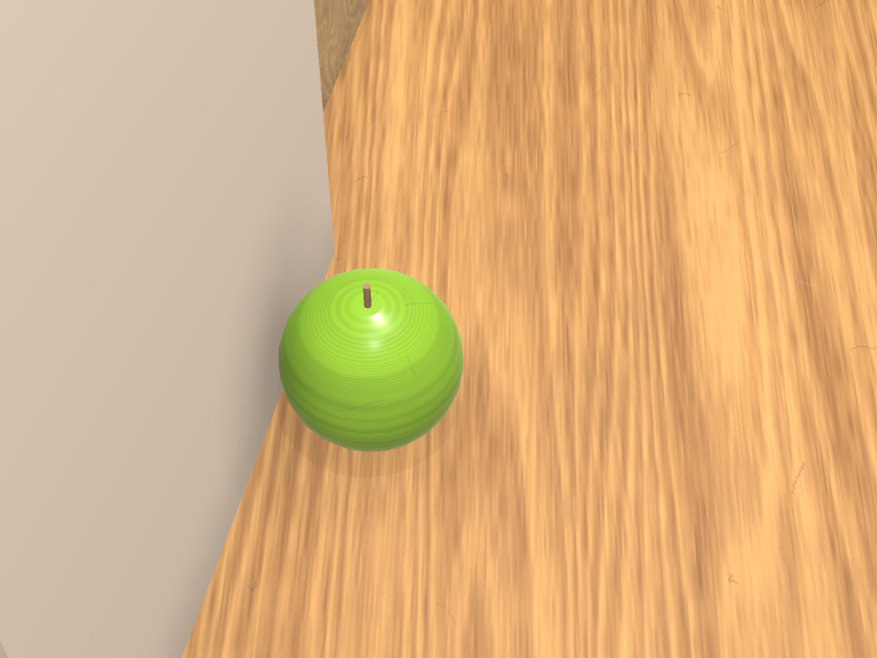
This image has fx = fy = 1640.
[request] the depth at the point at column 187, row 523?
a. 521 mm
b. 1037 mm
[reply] a. 521 mm
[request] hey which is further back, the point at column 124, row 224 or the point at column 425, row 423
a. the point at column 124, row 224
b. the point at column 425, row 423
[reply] b. the point at column 425, row 423
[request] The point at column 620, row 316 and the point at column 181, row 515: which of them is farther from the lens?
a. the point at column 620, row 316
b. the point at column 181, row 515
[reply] a. the point at column 620, row 316
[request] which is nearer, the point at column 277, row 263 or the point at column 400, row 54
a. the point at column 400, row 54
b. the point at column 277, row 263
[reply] b. the point at column 277, row 263
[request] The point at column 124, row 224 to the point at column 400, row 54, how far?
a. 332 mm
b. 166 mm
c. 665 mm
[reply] a. 332 mm
